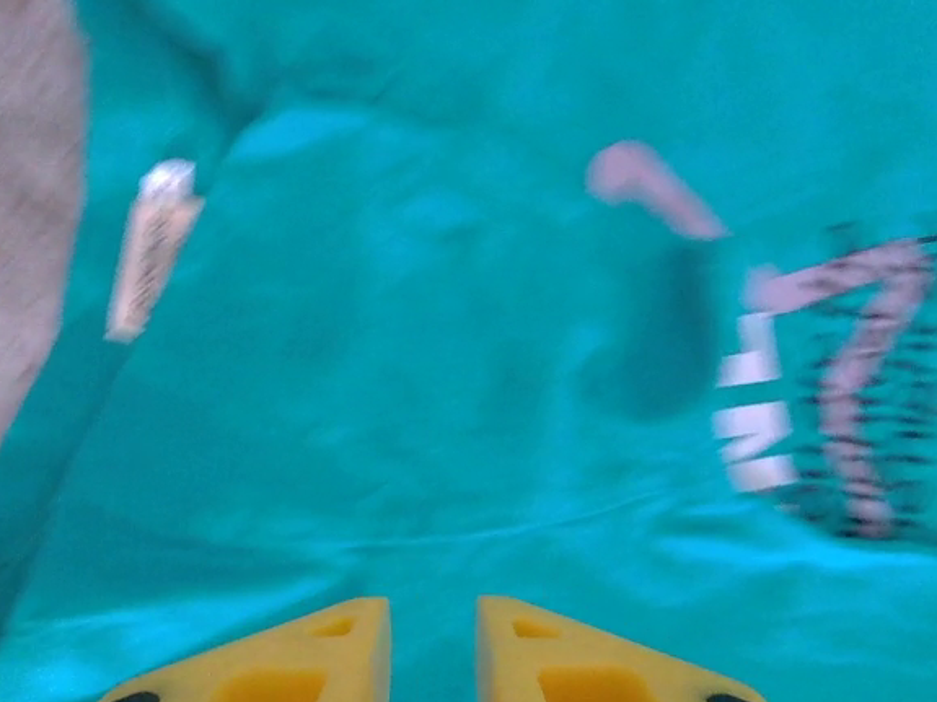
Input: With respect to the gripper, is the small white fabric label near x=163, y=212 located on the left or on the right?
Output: left
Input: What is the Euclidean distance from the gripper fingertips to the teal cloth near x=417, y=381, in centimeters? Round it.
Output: about 10 centimeters
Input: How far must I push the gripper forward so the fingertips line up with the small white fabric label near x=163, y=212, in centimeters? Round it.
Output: about 11 centimeters
